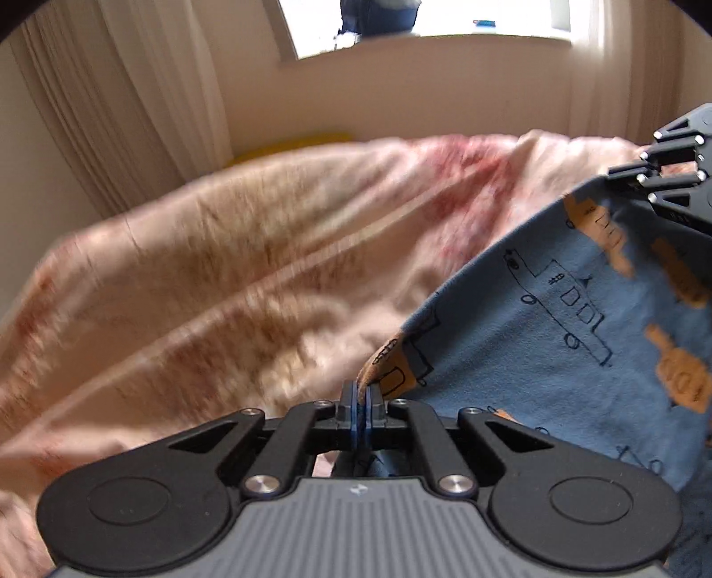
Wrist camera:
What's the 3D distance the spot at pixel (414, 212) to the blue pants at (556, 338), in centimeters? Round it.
That's roughly 14 centimeters.
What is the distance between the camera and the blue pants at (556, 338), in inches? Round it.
Around 7 inches.
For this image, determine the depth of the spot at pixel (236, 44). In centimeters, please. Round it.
98 centimeters, roughly.
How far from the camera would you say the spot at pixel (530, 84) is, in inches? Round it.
About 42 inches.
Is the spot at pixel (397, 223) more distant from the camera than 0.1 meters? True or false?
True
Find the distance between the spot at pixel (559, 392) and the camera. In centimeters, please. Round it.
16 centimeters.
